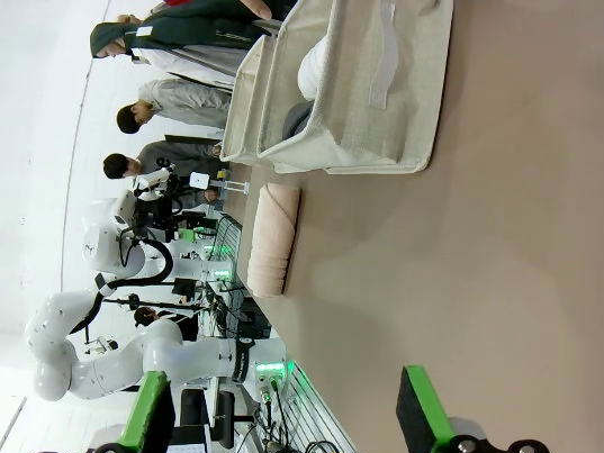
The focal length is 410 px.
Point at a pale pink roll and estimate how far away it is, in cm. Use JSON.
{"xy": [277, 214], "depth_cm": 72.4}
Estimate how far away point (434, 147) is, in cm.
37.3
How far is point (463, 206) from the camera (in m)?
0.330
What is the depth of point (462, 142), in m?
0.334
